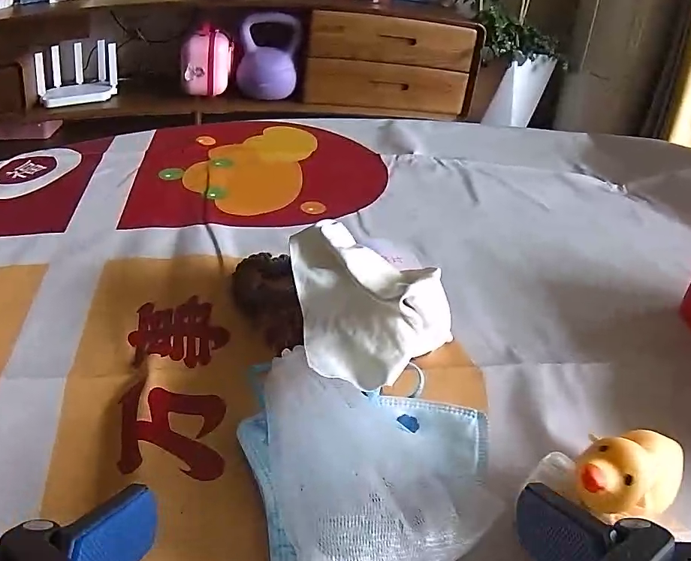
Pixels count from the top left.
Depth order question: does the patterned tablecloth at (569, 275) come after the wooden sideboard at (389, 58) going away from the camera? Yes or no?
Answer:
No
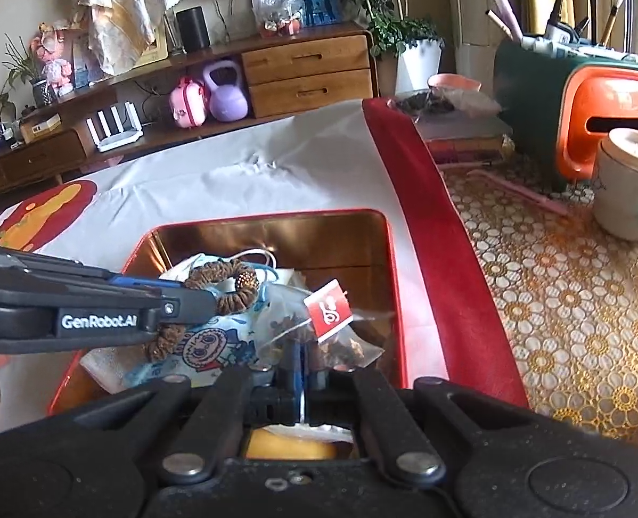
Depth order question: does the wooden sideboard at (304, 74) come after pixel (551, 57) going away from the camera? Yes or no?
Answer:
Yes
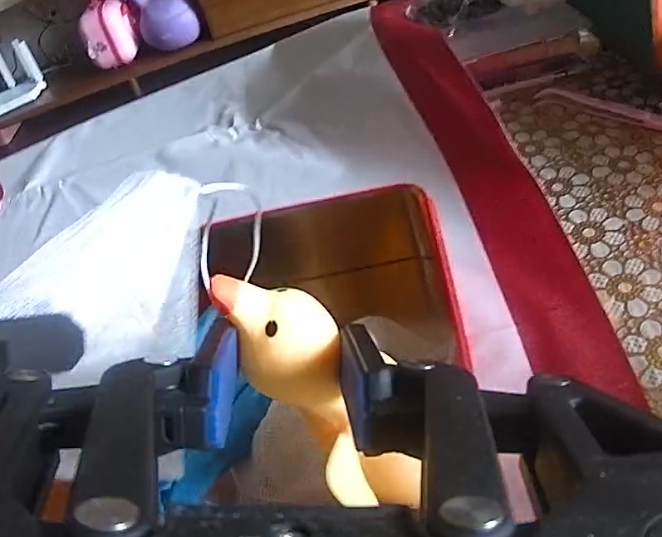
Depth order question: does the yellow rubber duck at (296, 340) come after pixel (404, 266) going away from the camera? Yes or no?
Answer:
No
